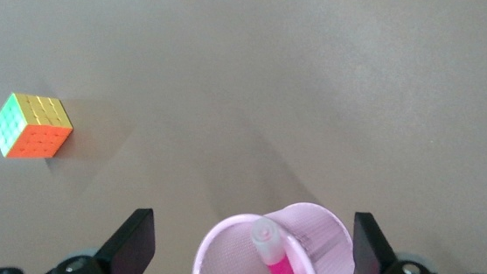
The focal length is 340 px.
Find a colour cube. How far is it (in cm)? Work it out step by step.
Position in the image: (32, 123)
Opposite edges: (33, 95), (33, 158)
Apparent size = 158 − 95 = 63 px
Real size ≈ 8.2 cm
Depth = focal length × real size / apparent size = 340 × 8.2 / 63 = 44.3 cm
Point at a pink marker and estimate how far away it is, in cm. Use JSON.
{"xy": [279, 263], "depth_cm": 21.9}
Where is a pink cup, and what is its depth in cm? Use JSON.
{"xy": [330, 235], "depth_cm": 24.8}
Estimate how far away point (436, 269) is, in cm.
24.4
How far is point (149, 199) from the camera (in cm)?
38.0
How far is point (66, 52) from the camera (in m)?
0.49
